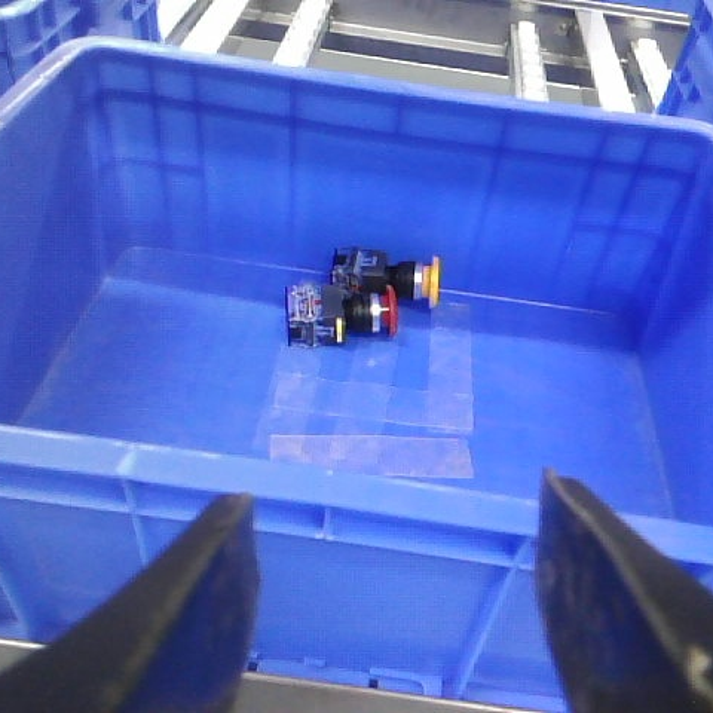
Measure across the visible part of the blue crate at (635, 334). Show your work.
Real span: about 34.6 cm
Edge pixels: (346, 683), (429, 90)
Apparent span = sqrt((429 - 346)^2 + (683 - 90)^2) = 599 px
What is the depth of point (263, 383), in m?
0.49
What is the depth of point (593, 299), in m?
0.56
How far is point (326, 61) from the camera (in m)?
1.05
